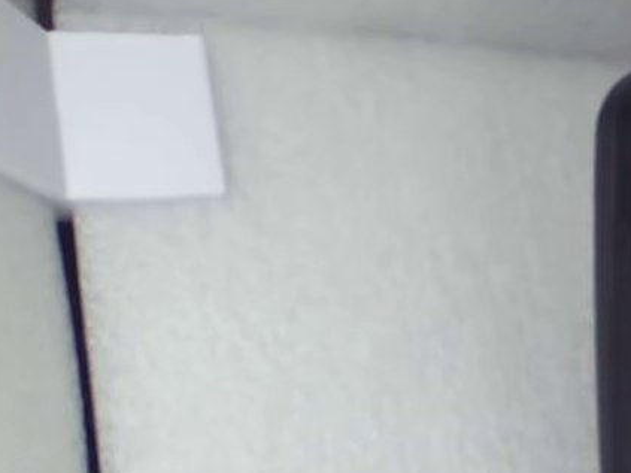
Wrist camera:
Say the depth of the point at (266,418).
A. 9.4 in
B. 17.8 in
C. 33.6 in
B
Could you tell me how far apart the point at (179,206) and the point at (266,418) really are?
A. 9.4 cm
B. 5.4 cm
A
